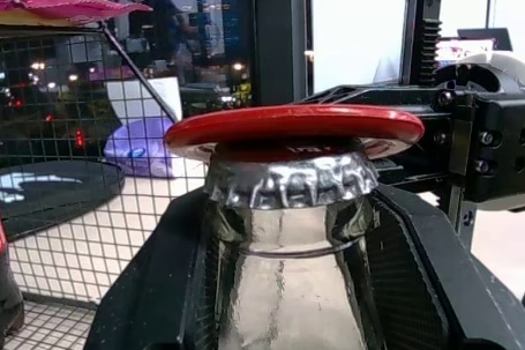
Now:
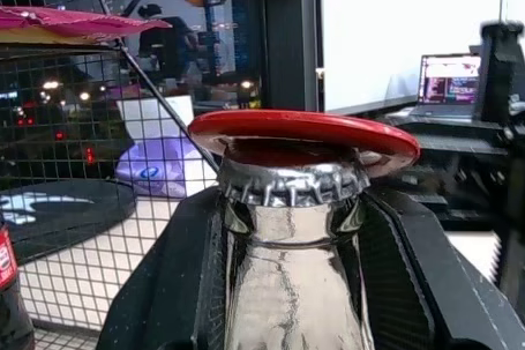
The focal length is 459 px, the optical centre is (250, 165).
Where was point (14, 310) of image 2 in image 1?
[4, 282]
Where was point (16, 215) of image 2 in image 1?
[5, 194]
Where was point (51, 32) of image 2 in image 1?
[35, 15]
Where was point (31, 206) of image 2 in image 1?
[20, 185]
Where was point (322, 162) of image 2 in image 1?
moved
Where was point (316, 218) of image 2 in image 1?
moved
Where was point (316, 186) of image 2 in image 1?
moved
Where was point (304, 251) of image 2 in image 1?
moved
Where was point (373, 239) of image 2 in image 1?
on the gripper
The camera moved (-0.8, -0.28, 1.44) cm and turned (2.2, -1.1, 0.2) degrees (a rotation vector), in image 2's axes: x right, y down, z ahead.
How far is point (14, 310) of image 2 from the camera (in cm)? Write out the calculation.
Same point in image 1: (4, 282)
Lens distortion: small
With the camera's turn undone = (4, 282) rotated by (-2.2, 1.1, -0.2) degrees = (13, 301)
Disparity in y = 301 - 310 = -9 px, too small to triangulate
Depth by eye ≈ 29.3 cm
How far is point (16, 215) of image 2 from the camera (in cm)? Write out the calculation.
Same point in image 1: (5, 194)
Lens distortion: small
With the camera's turn undone = (5, 194) rotated by (-2.2, 1.1, -0.2) degrees = (16, 212)
Disparity in y = 212 - 215 = -3 px, too small to triangulate
Depth by eye ≈ 52.3 cm
